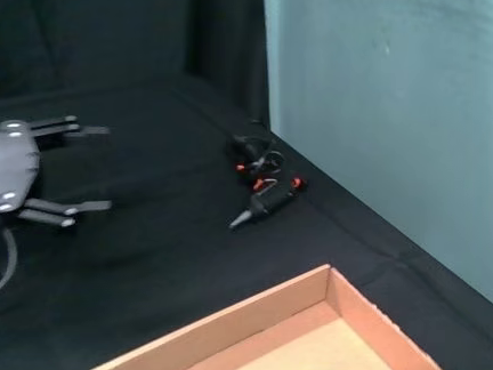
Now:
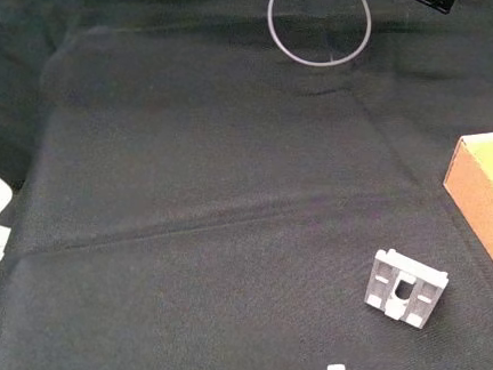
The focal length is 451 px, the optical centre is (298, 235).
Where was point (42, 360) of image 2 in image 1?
out of view
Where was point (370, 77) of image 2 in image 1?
[48, 281]
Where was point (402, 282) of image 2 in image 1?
out of view
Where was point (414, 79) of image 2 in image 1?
[97, 271]
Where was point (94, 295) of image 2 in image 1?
out of view
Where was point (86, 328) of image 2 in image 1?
out of view
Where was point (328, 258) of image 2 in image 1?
out of view
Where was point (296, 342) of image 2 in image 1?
out of view
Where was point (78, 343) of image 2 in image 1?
out of view
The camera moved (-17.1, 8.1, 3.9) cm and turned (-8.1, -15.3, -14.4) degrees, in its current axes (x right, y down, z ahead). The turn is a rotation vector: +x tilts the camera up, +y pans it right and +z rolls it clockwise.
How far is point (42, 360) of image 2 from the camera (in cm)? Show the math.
In image 1: out of view, so can't triangulate
Depth ≈ 21.3 cm
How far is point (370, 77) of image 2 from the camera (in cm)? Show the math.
In image 1: (48, 281)
Lens distortion: small
With the camera's turn undone = (48, 281) rotated by (8.1, 15.3, 14.4) degrees = (191, 173)
Disparity in x = 191 - 370 = -179 px
Pixels from centre = 191 - 298 = -107 px
Depth = (focal length × move right - pixels from centre × move ahead) / disparity = (451 × (-17.1) - (-107) × 3.9) / (-179) = (-7712.1 - (-417.3)) / (-179) = -7294.8 / (-179) = 40.8 cm
